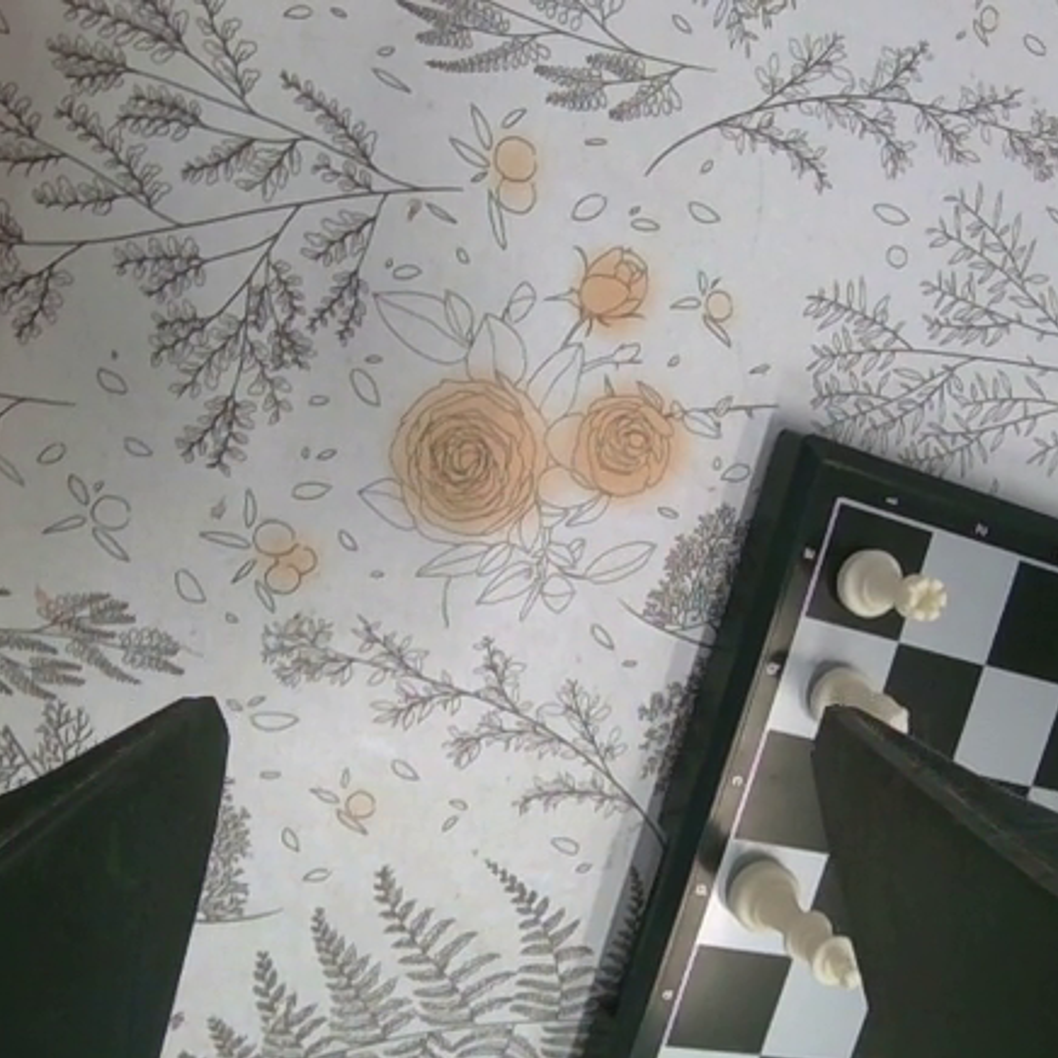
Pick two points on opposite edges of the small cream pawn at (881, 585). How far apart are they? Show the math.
Real size: about 2.8 cm
Edge pixels: (837, 583), (944, 588)
Apparent size = sqrt((944 - 837)^2 + (588 - 583)^2) = 107 px
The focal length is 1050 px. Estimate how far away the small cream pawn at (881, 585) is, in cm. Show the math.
Depth = focal length * real size / apparent size = 1050 * 2.8 / 107 = 27.5 cm
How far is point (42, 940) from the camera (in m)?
0.09
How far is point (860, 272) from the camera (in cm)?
28.1
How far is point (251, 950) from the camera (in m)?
0.27
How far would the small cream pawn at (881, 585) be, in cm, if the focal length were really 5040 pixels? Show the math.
Depth = focal length * real size / apparent size = 5040 * 2.8 / 107 = 131.9 cm
